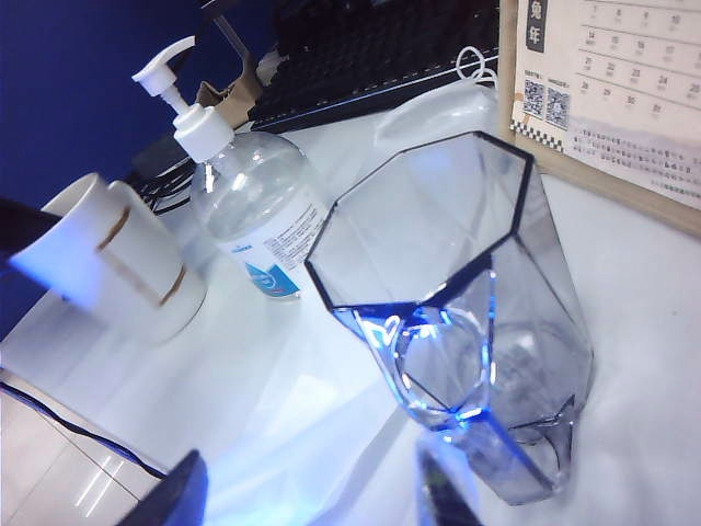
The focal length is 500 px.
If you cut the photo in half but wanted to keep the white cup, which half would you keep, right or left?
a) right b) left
b)

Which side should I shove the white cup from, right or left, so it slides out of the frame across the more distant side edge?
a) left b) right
a)

